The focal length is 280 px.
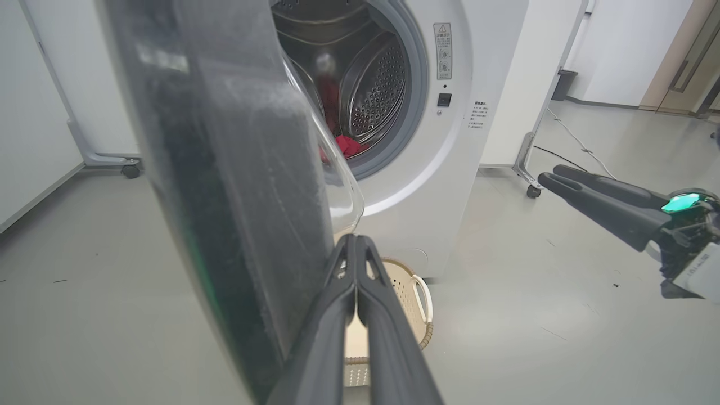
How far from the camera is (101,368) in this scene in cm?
47.4

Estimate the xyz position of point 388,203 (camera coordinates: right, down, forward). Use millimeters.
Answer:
(56, -26, 531)

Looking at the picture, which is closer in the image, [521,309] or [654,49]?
[521,309]

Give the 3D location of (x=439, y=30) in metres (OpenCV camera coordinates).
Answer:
(0.114, -0.267, 0.382)

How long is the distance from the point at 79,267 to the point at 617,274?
4.808ft

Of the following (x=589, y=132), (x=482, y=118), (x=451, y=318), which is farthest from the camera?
(x=589, y=132)

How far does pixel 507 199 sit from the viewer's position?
1078mm

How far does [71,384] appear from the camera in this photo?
0.446 m

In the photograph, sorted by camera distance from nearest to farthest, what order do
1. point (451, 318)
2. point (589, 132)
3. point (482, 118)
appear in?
point (482, 118)
point (451, 318)
point (589, 132)

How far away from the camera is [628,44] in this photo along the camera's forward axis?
2.270 metres

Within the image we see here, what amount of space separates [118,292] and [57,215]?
48.7 centimetres

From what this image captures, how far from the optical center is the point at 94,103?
0.892 meters

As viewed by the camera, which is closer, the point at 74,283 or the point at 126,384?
the point at 126,384

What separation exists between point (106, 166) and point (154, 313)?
84.8 centimetres

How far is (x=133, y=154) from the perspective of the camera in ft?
3.335

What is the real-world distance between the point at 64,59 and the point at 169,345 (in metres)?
0.981

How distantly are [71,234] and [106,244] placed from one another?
0.138 meters

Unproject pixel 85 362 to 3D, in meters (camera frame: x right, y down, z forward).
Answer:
(-0.510, 0.269, 0.479)

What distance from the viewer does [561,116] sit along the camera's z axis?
2152 millimetres

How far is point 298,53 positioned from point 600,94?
3.161 meters

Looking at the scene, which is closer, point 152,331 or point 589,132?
point 152,331

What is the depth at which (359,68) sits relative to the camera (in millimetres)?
697

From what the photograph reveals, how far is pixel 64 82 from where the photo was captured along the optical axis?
0.839 metres
